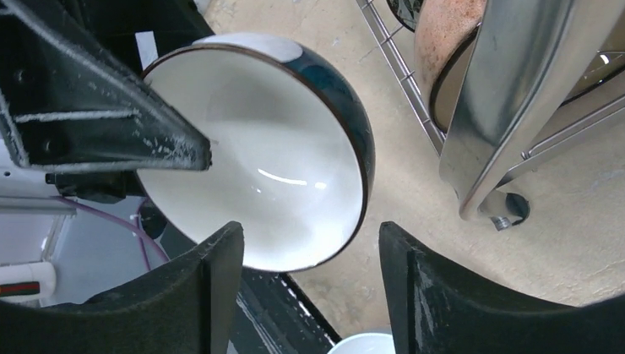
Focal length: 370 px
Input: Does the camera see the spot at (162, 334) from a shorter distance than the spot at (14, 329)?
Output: No.
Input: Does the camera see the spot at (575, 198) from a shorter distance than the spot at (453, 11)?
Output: No.
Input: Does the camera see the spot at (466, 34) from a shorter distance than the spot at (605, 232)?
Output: Yes.
